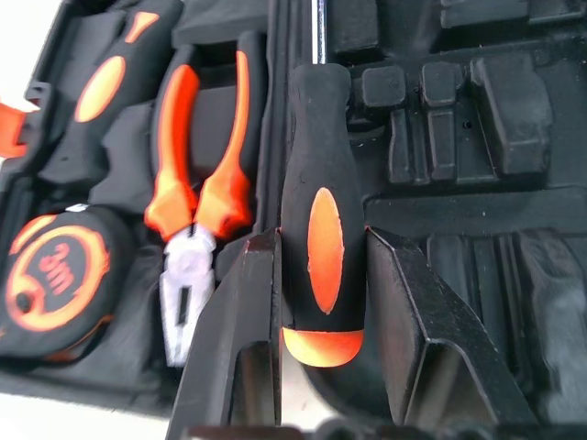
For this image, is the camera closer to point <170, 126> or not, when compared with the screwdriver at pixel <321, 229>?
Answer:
No
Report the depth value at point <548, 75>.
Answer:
It's about 14.6 cm away.
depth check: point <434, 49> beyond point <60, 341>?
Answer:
Yes
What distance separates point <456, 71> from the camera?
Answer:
Looks like 13.8 cm.
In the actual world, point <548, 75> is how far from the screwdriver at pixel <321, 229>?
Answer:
Approximately 13.0 cm.
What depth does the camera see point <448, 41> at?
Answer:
It's 15.7 cm away.
